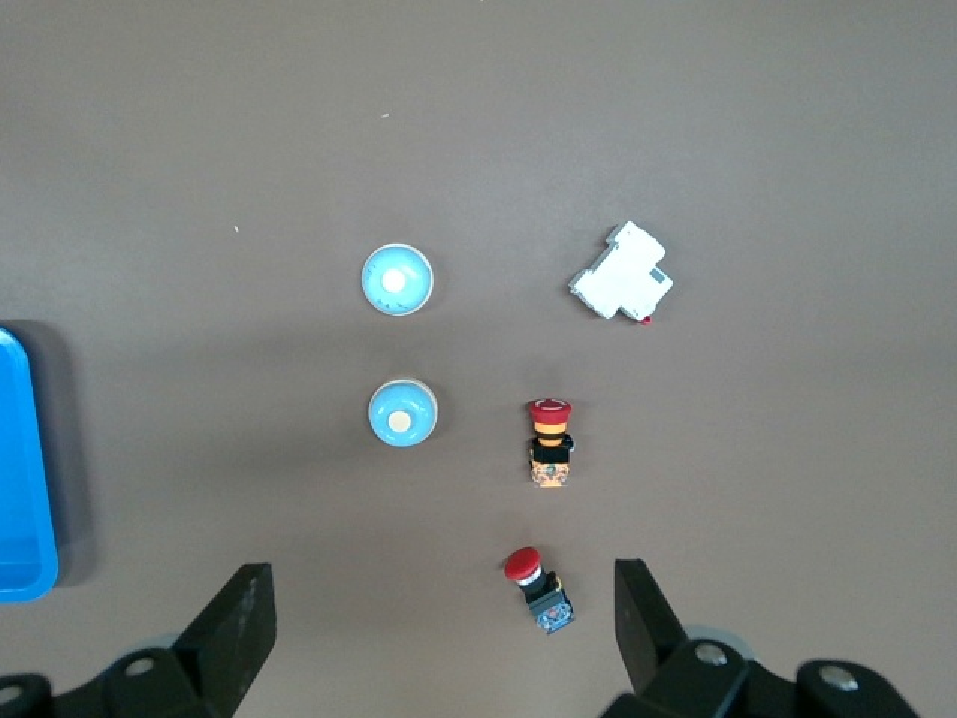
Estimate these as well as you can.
Question: Could you work out how far sideways the hand has to go to line up with the blue round bell located at (397, 272)?
A) 0.06 metres left B) 0.06 metres right
Answer: A

Question: How far does the hand need to go straight ahead to be even with the blue round bell located at (397, 272)?
A) 0.22 metres B) 0.34 metres C) 0.14 metres
Answer: B

